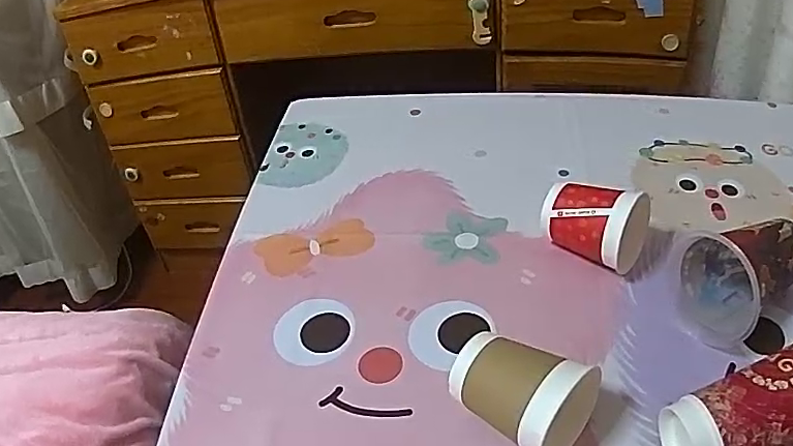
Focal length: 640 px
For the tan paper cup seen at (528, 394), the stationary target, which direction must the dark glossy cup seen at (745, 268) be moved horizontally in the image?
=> Left
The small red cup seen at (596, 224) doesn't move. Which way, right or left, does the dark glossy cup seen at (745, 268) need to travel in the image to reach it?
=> Left
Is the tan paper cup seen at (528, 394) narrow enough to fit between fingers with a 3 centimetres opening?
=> No
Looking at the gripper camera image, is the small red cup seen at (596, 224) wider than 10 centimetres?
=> No
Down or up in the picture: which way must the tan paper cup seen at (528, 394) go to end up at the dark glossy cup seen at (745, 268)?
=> Up
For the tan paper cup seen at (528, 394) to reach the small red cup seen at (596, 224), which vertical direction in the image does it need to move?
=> Up
